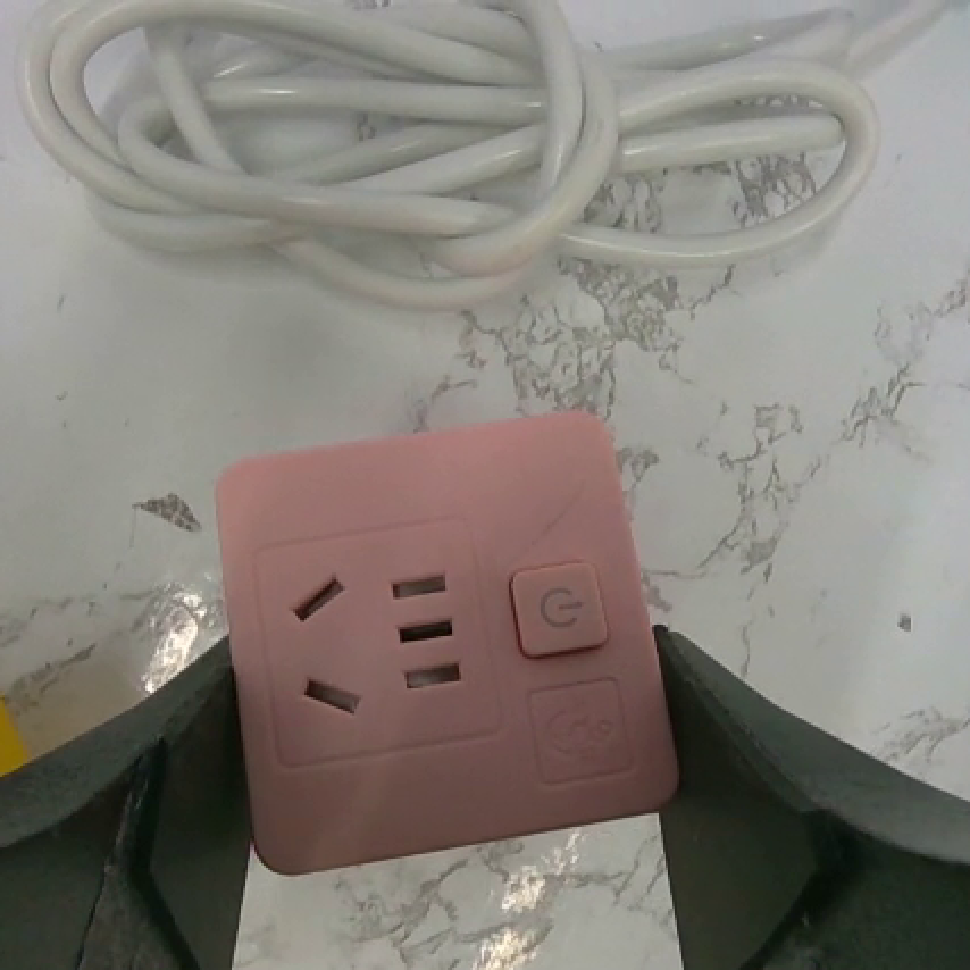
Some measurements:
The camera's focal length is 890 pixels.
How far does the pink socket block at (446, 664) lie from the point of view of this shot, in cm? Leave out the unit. 12.2
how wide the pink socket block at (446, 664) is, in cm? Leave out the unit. 5.7
